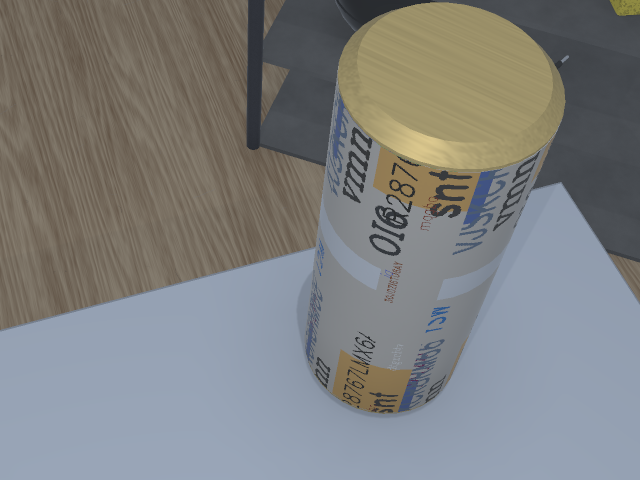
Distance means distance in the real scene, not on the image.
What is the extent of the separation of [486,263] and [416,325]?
2.9 cm

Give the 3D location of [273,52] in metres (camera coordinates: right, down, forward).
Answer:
(-0.058, -0.235, 1.128)

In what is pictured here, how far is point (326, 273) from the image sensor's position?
0.25 m

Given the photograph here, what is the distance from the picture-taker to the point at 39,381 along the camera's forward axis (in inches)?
11.71

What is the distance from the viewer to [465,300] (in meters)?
0.24

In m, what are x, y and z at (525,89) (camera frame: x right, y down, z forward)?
(0.046, -0.034, 0.203)

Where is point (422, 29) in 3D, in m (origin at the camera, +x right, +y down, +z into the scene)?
(0.024, -0.050, 0.211)

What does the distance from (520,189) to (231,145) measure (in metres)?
1.07

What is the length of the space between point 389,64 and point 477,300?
3.12 inches

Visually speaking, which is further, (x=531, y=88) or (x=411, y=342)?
(x=411, y=342)

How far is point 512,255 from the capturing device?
1.120 feet

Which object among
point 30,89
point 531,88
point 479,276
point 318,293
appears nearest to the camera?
point 531,88

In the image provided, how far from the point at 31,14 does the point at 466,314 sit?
1.28 m

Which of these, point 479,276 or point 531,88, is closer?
point 531,88

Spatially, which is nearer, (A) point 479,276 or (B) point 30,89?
(A) point 479,276

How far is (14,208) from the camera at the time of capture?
1167 millimetres

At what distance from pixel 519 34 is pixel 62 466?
18.8cm

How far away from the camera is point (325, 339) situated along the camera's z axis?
0.28m

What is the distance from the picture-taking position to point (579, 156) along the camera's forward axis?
128.4 centimetres

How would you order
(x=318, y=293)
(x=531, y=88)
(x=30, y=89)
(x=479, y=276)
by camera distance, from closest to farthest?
(x=531, y=88)
(x=479, y=276)
(x=318, y=293)
(x=30, y=89)

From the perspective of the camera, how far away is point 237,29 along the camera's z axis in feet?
4.57

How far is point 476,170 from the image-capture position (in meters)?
0.19

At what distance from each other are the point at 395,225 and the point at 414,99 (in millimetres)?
32
